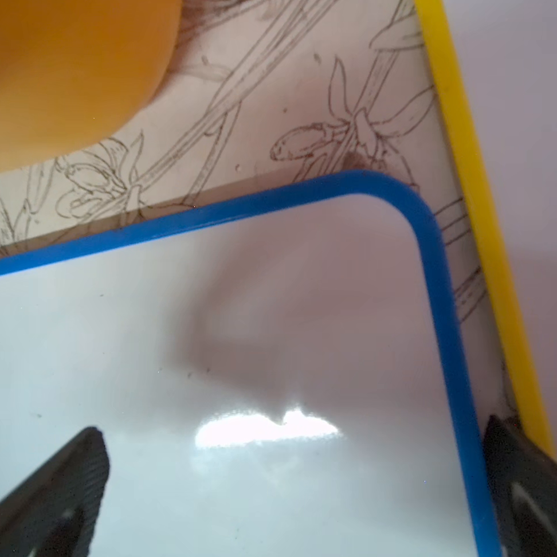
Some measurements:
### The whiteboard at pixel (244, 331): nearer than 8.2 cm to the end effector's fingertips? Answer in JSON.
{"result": true}

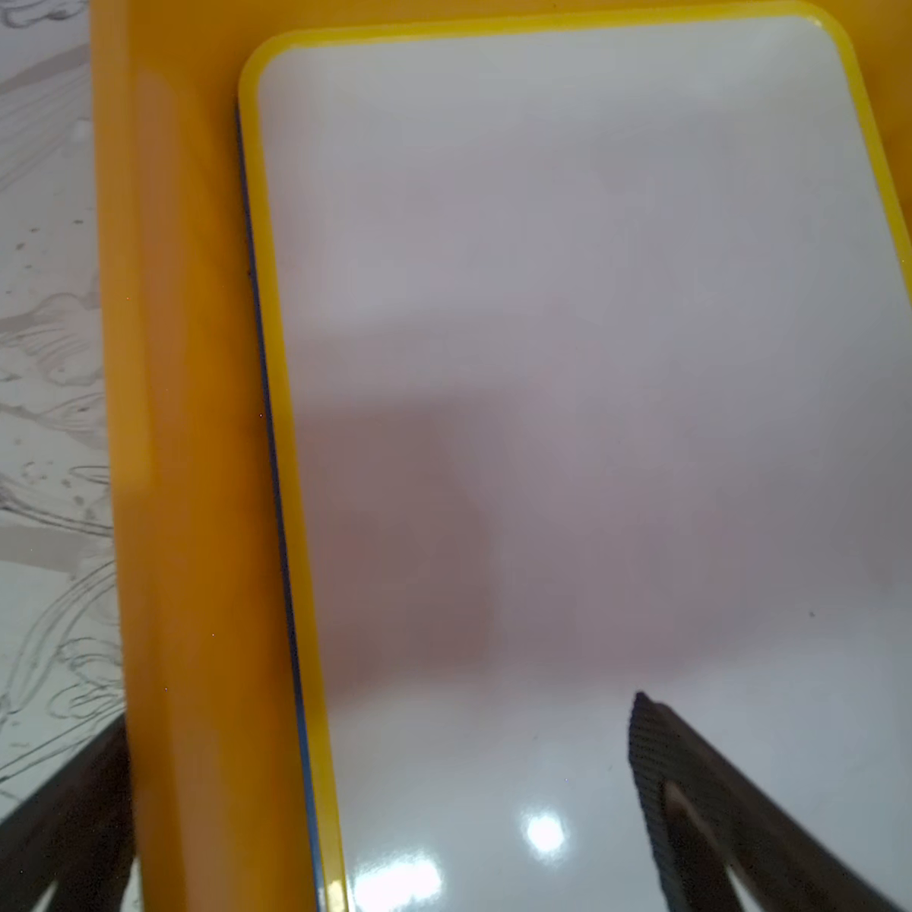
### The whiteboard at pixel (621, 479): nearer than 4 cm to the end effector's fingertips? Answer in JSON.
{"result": false}

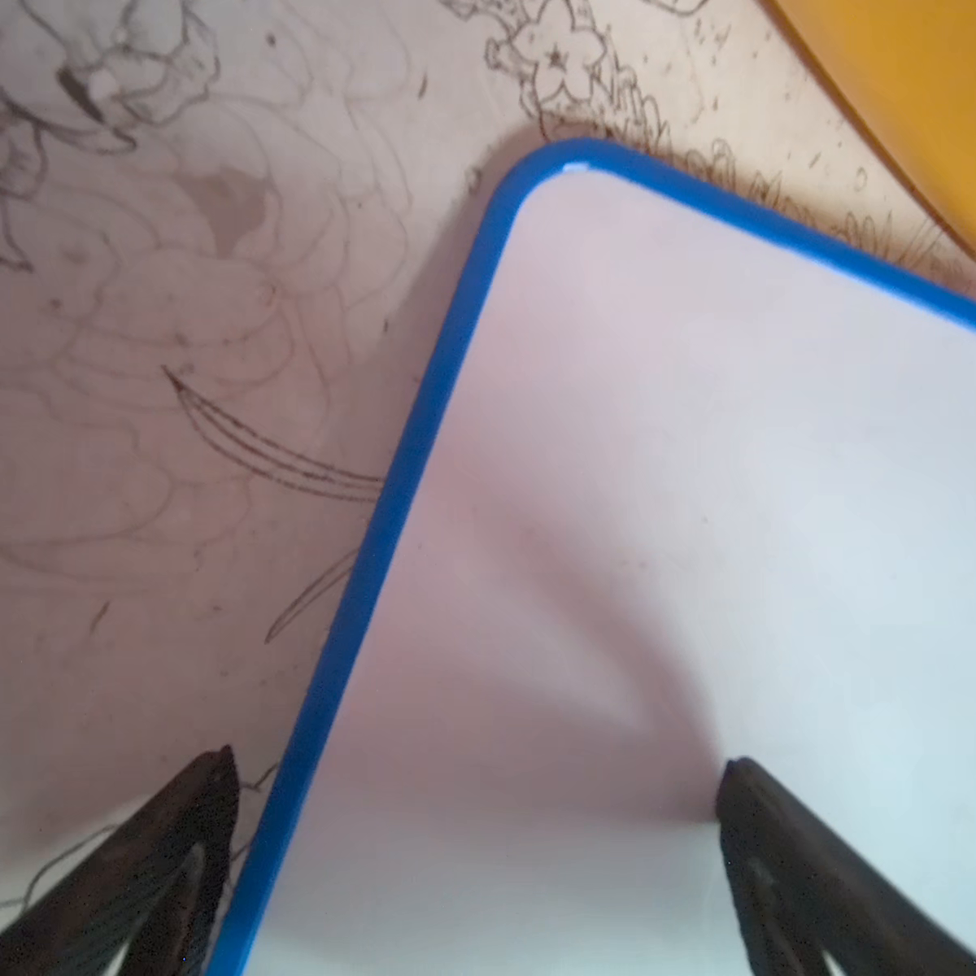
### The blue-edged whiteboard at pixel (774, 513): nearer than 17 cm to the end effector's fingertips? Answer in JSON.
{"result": true}

